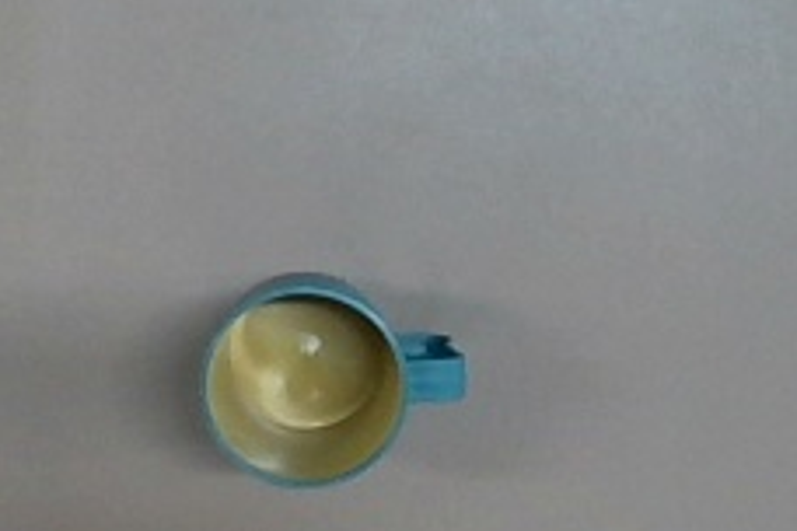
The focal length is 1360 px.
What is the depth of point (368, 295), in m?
0.626
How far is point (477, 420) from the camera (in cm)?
63.5
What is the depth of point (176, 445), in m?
0.644
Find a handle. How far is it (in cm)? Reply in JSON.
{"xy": [431, 361], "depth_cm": 60.1}
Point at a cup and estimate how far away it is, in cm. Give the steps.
Location: (316, 382)
Opposite edges: (219, 446), (385, 324)
Span in pixels = √((385 - 219)² + (446 - 324)²) = 206 px
Actual span ≈ 9.4 cm
Distance = focal length · actual span / span in pixels = 1360 · 9.4 / 206 = 62.1 cm
